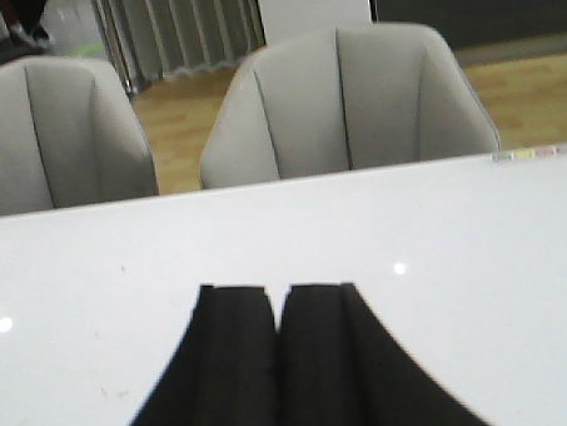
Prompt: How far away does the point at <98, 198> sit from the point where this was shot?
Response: 1242 mm

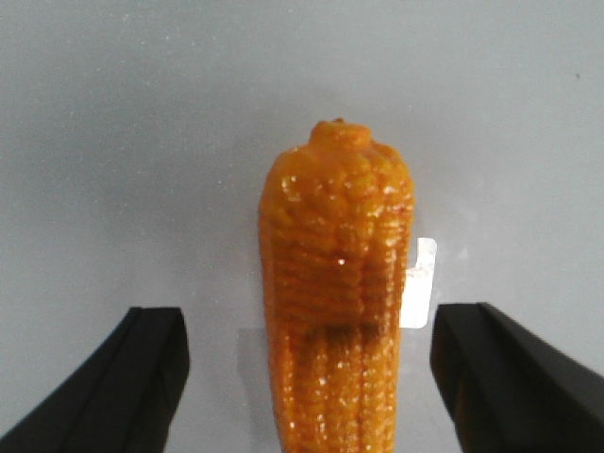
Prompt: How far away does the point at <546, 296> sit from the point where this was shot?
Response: 177 mm

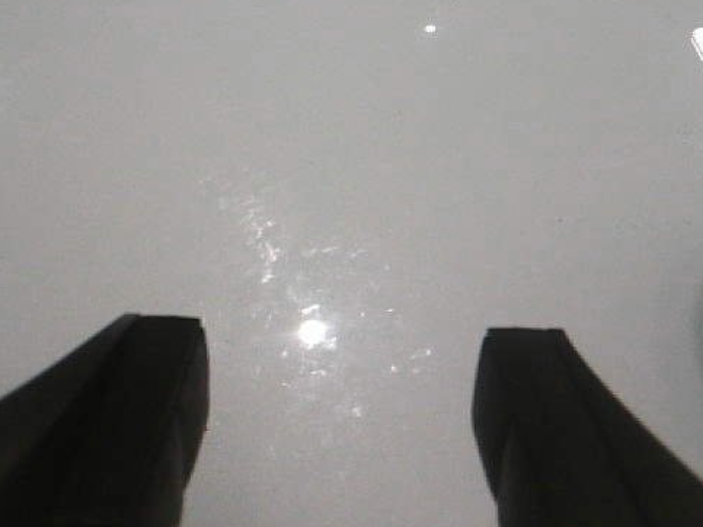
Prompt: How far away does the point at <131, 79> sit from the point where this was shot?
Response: 536 mm

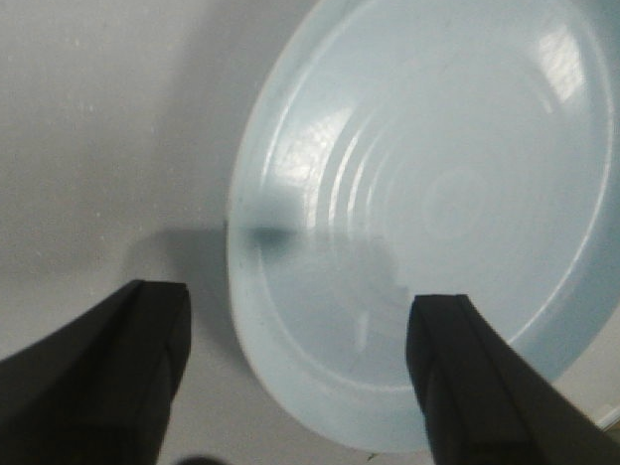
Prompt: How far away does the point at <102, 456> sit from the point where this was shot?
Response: 74 mm

